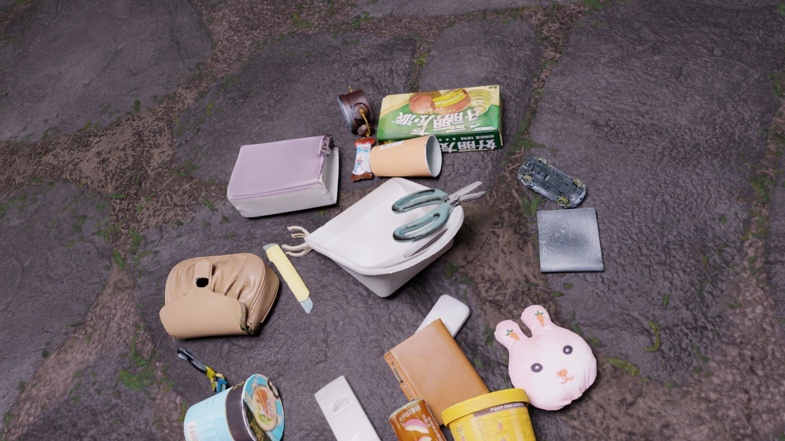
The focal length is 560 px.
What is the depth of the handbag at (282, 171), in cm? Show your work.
Edges: (228, 184), (339, 170)
True span ≈ 22.0 cm
Apparent span = √((339 − 228)² + (184 − 170)²) = 112 px
Distance = focal length × true span / apparent span = 560 × 22.0 / 112 = 110.0 cm
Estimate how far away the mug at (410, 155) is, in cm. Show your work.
Edges: (369, 157), (442, 156)
True span ≈ 13.8 cm
Apparent span = √((442 − 369)² + (157 − 156)²) = 73 px
Distance = focal length × true span / apparent span = 560 × 13.8 / 73 = 105.9 cm
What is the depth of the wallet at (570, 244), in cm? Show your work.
Edges: (538, 240), (600, 240)
True span ≈ 10.1 cm
Apparent span = 600 − 538 = 62 px
Distance = focal length × true span / apparent span = 560 × 10.1 / 62 = 91.2 cm
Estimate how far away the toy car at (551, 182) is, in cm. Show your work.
Edges: (522, 164), (582, 200)
True span ≈ 12.2 cm
Apparent span = √((582 − 522)² + (200 − 164)²) = 70 px
Distance = focal length × true span / apparent span = 560 × 12.2 / 70 = 97.6 cm
